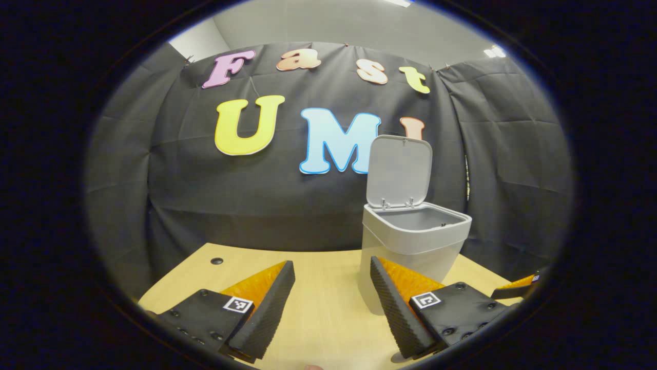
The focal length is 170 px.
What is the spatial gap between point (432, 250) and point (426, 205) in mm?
212

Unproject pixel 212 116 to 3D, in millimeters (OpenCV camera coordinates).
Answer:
(-576, -427, 595)

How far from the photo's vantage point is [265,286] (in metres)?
0.090

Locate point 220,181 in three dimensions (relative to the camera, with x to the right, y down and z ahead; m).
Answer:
(-0.494, -0.052, 0.644)

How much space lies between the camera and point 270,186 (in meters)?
0.681

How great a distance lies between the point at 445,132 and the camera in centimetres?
78.4

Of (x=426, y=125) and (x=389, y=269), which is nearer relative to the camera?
(x=389, y=269)

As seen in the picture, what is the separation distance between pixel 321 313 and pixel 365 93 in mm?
1038

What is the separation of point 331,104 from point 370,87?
26.5 cm

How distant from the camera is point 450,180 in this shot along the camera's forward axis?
2.696ft

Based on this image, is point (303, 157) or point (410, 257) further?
point (303, 157)

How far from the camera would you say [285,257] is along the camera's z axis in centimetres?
65.8

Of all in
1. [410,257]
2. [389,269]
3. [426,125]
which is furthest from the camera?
[426,125]

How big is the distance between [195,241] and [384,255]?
94.7cm

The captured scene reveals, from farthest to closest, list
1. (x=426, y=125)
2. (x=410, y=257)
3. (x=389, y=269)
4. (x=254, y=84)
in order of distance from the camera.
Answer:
(x=426, y=125) → (x=254, y=84) → (x=410, y=257) → (x=389, y=269)

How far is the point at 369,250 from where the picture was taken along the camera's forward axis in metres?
0.381

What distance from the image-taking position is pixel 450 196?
833mm

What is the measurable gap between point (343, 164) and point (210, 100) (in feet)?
2.690

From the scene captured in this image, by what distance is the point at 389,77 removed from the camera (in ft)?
2.278

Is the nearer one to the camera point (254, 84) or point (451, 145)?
point (254, 84)

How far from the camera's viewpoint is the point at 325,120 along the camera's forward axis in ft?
2.199

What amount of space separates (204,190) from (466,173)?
1.597 m

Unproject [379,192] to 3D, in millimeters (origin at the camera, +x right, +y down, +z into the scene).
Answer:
(144, 4, 440)
